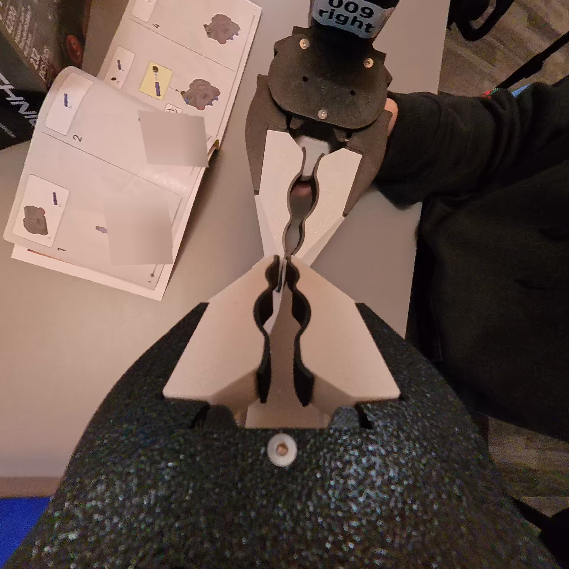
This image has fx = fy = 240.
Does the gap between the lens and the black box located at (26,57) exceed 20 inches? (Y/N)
N

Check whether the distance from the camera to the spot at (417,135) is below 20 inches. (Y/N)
Y

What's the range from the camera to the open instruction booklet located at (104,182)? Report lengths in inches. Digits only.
8.4

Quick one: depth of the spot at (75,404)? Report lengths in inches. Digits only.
8.5

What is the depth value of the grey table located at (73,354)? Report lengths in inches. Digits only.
8.6

